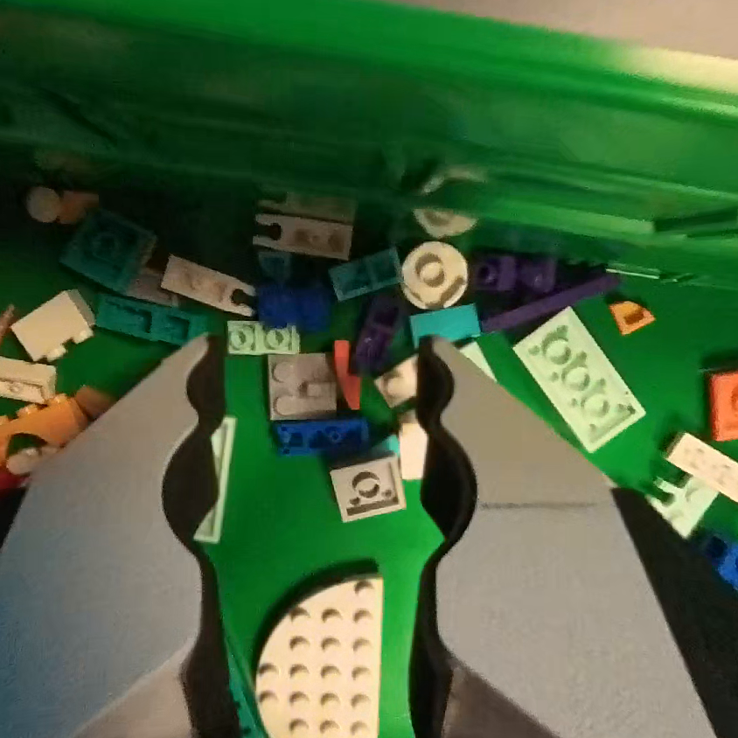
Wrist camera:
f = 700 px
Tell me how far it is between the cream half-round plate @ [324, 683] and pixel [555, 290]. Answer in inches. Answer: A string stretched from the cream half-round plate @ [324, 683] to pixel [555, 290] would measure 4.5 in.
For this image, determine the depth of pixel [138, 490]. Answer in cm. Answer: The estimated depth of pixel [138, 490] from the camera is 9.1 cm.
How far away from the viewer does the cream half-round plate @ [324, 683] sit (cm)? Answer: The cream half-round plate @ [324, 683] sits 17.7 cm from the camera.
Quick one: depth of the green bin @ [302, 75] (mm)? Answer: The z-distance from the camera to the green bin @ [302, 75] is 75 mm.
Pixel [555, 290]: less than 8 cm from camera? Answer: no
